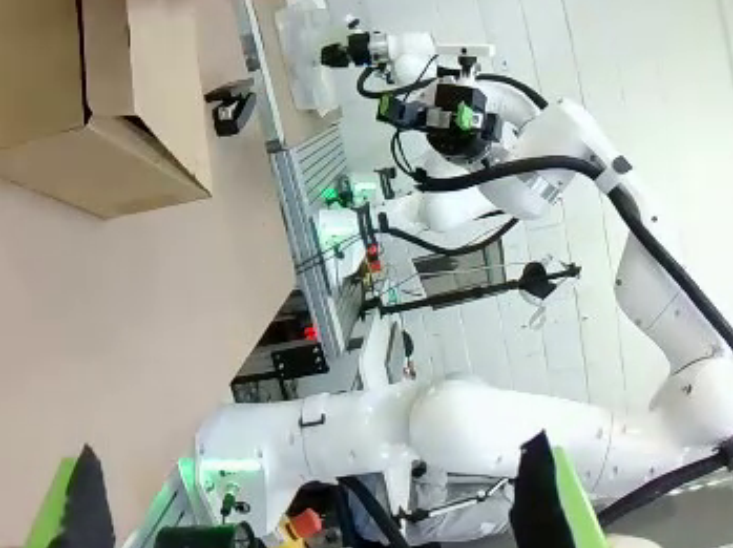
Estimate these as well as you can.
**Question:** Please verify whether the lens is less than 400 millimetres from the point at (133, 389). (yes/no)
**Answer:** no

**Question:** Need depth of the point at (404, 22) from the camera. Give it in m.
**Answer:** around 3.110 metres

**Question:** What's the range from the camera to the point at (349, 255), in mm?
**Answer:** around 2042 millimetres

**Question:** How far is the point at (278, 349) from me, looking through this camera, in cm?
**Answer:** around 214.3 centimetres

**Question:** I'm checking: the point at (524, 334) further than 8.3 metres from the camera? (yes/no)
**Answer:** no

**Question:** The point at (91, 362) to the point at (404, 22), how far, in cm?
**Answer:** around 286.9 centimetres

